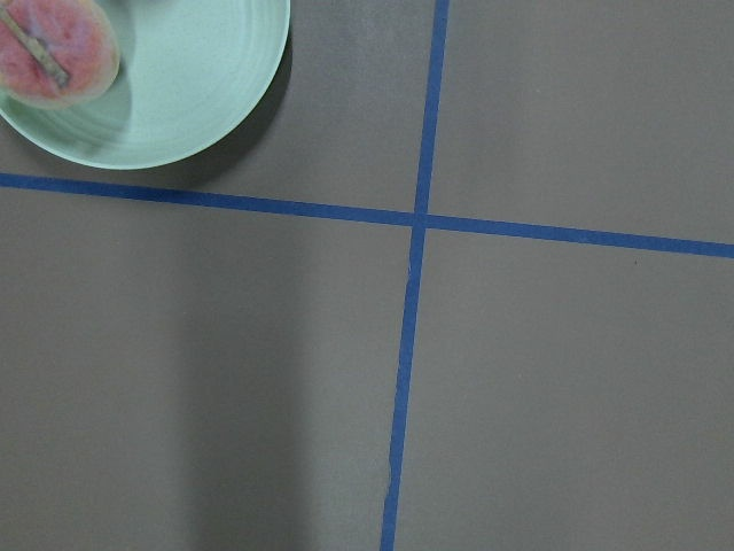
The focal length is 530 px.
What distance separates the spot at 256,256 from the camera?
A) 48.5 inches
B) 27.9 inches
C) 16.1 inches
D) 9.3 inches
C
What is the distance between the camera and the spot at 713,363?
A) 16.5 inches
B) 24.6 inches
A
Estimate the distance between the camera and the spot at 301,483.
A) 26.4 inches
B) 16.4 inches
B
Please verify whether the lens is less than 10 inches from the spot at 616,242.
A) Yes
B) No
B
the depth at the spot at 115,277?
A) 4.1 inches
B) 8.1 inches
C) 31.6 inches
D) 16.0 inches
D
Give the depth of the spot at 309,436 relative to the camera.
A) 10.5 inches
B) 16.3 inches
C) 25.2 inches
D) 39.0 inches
B
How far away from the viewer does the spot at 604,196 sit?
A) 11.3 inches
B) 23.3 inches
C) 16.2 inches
C
